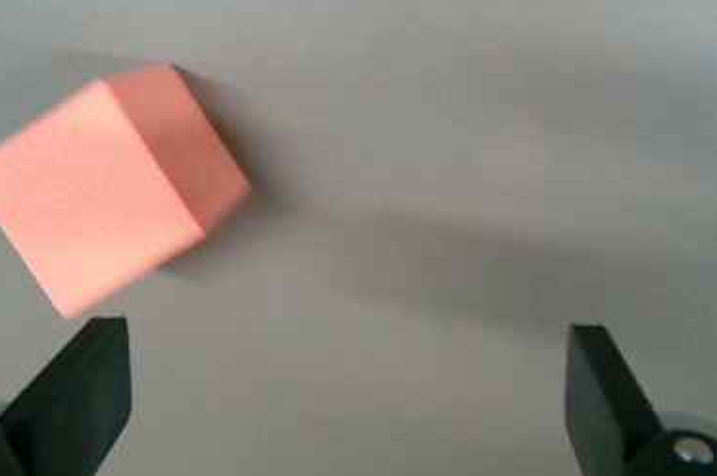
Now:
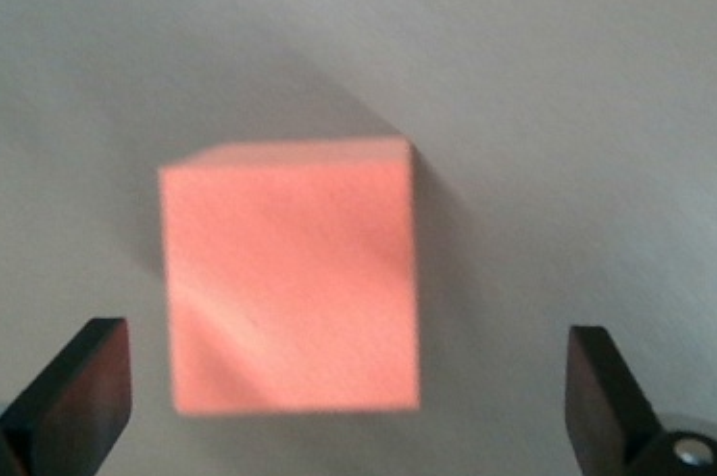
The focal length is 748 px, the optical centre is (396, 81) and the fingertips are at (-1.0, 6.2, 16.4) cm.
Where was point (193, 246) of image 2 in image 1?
[24, 216]
